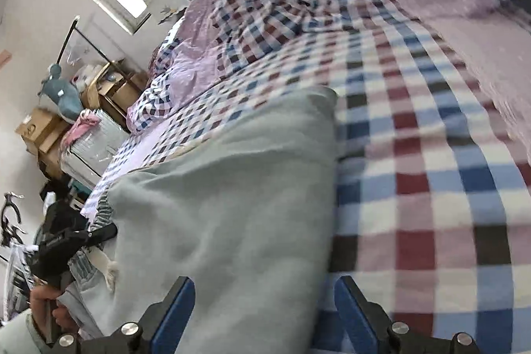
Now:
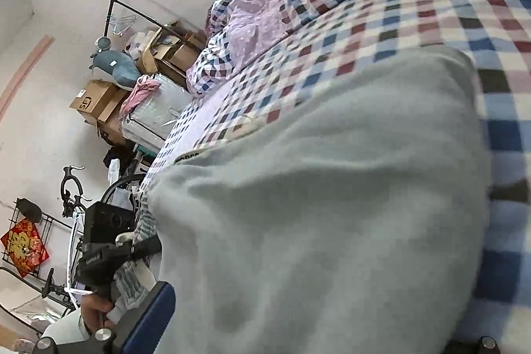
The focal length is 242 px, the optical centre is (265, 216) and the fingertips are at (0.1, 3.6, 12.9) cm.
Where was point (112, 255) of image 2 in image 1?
[73, 236]
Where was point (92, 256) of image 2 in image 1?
[54, 238]
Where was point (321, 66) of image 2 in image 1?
[243, 105]
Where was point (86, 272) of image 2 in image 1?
[44, 257]
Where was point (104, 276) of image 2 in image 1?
[56, 267]
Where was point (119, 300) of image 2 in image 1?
[70, 285]
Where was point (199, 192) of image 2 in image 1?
[152, 186]
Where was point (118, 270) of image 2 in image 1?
[72, 257]
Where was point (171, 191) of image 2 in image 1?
[131, 185]
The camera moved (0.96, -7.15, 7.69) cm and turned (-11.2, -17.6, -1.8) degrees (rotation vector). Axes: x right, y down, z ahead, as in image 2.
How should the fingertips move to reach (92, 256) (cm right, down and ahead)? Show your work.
Same point in image 1: (54, 238)
Lens distortion: too large to triangulate
Estimated depth ~ 23.4 cm
Right of the camera ~ -20.9 cm
Down from the camera ~ 4.8 cm
From the fingertips = (right, down, depth) - fingertips = (-20.9, 4.8, 23.4) - (0.1, 3.6, 12.9) = (-21.0, 1.2, 10.5) cm
Is that point where the fingertips would close? no
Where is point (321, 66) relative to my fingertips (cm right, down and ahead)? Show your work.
Same point in image 1: (243, 105)
Lens distortion: too large to triangulate
Estimated depth ~ 25.3 cm
Right of the camera ~ 6.9 cm
Down from the camera ~ -18.7 cm
From the fingertips = (right, down, depth) - fingertips = (6.9, -18.7, 25.3) - (0.1, 3.6, 12.9) = (6.8, -22.3, 12.4) cm
Is that point where the fingertips would close? no
